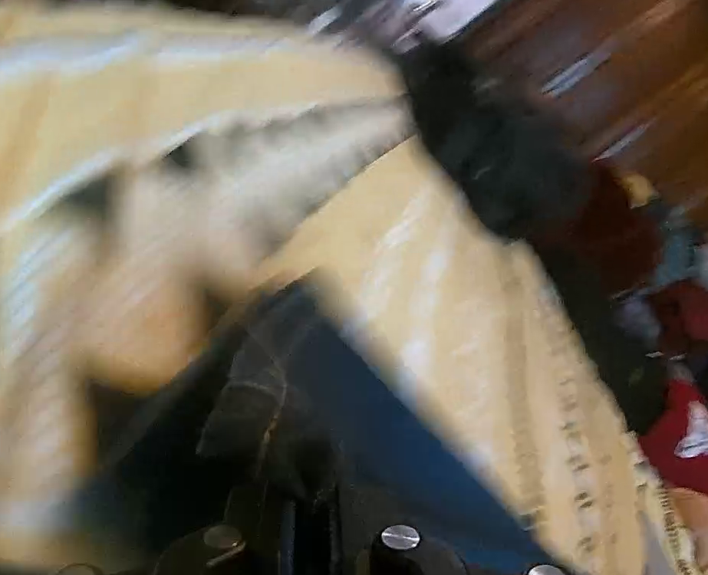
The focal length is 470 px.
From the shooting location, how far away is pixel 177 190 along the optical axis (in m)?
0.221

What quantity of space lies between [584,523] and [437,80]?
0.866 meters

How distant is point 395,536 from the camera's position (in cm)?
7.5

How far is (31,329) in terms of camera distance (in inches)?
4.79

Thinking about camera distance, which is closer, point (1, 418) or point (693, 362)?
point (1, 418)

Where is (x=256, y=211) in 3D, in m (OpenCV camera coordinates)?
(-0.057, -0.045, 0.274)

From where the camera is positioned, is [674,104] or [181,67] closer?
[181,67]

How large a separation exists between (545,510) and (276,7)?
70.63 inches

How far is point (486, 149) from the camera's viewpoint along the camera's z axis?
797mm

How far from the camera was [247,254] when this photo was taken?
0.246m

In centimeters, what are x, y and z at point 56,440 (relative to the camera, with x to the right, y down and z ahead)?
(-8.8, 4.4, 11.4)

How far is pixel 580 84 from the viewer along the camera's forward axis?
194.7 cm

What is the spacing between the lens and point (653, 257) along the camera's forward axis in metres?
1.615

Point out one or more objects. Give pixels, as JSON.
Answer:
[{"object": "pants", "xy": [258, 405]}]

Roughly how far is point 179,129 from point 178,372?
153mm

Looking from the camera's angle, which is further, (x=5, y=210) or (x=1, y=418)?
(x=5, y=210)

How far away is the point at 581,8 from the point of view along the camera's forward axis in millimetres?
1808

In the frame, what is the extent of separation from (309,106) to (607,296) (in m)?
1.152
